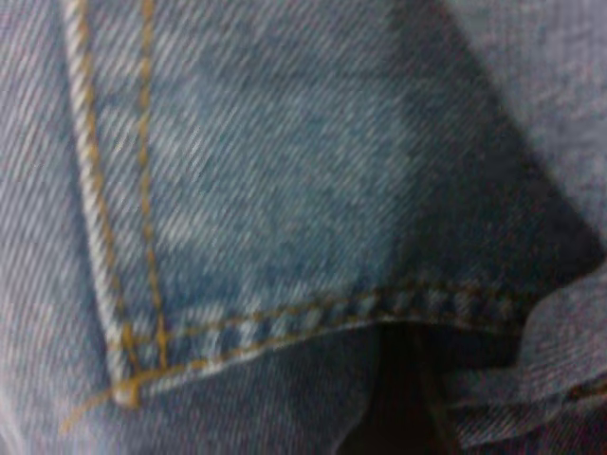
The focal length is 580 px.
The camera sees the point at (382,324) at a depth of 10.5 cm.
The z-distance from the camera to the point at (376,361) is 10.6 cm.
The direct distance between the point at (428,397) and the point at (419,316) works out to 1.5 cm.
